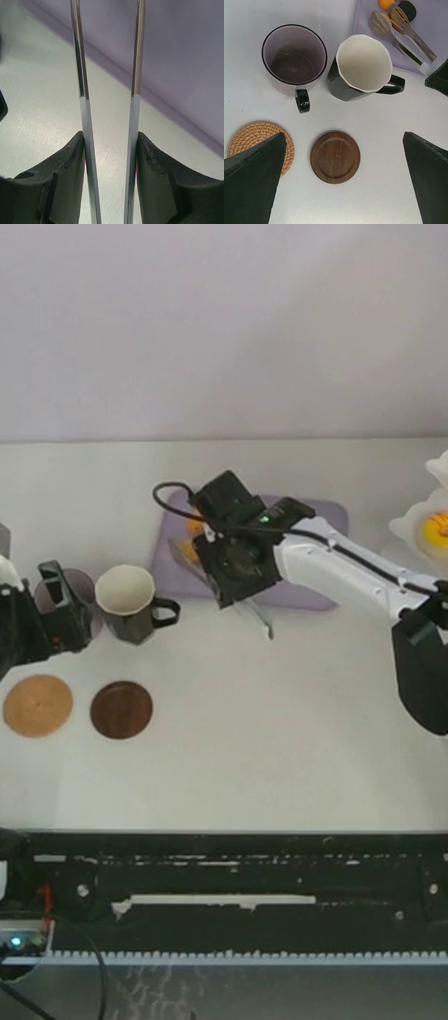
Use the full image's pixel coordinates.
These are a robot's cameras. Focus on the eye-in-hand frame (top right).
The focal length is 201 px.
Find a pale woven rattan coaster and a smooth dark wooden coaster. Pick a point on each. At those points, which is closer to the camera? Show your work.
Pale woven rattan coaster: at (253, 137), depth: about 31.9 cm
Smooth dark wooden coaster: at (335, 156), depth: about 35.2 cm
Depths: 31.9 < 35.2
Closer: pale woven rattan coaster
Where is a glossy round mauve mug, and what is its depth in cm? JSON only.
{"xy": [294, 59], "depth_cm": 35.5}
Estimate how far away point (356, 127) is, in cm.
37.6
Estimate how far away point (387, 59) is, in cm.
28.9
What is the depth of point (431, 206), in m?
0.103
